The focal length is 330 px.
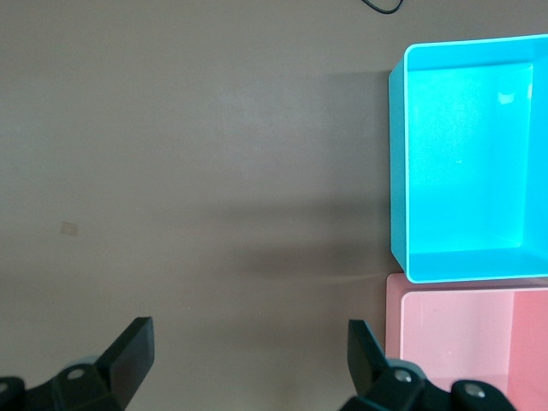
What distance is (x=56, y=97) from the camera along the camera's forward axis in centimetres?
53.9

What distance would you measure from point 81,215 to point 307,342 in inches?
17.94

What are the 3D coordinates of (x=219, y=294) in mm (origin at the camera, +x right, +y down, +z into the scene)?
(-100, 154, 584)

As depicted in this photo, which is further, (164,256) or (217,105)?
(164,256)

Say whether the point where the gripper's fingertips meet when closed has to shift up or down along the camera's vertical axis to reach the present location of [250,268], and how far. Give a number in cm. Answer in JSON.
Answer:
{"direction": "down", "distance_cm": 4.7}

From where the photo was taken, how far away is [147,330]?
14.4 centimetres

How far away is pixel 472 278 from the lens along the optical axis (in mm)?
449

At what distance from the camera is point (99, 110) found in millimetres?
540

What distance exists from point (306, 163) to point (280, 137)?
0.197 feet

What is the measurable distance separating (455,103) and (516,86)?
0.316 ft

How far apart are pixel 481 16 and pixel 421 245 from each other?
1.202 feet

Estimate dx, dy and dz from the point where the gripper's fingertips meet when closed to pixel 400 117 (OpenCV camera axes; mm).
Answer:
(182, -183, 291)

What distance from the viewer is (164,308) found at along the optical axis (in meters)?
0.591

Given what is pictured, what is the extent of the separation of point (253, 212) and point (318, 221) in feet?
0.357

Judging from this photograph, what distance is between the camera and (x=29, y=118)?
0.546 meters

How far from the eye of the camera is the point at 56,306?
0.597 meters

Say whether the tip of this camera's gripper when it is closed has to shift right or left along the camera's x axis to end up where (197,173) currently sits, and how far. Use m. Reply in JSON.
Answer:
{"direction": "left", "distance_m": 0.120}

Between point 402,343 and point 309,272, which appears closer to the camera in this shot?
point 402,343

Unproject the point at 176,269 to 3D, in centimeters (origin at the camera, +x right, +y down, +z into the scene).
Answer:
(-17.4, 10.9, 57.9)

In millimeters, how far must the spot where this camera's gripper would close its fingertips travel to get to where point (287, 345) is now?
472

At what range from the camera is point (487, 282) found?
47.3 centimetres

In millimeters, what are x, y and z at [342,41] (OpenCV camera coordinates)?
(103, -258, 513)

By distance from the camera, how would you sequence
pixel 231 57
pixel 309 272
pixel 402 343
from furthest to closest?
1. pixel 309 272
2. pixel 231 57
3. pixel 402 343

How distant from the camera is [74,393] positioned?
97 mm

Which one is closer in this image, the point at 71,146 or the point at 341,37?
the point at 341,37

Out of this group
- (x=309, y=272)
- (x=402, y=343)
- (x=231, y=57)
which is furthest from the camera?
(x=309, y=272)

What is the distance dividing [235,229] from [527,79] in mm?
521
